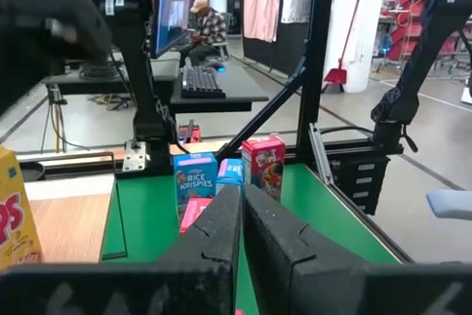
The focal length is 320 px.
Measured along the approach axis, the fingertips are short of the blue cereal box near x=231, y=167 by thirty-six centimetres.
